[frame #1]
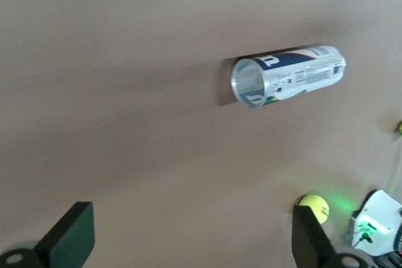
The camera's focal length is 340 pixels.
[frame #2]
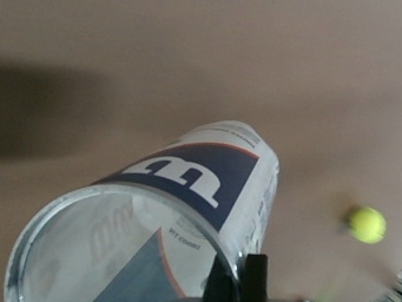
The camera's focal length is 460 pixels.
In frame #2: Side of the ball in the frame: right.
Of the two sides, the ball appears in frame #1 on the right.
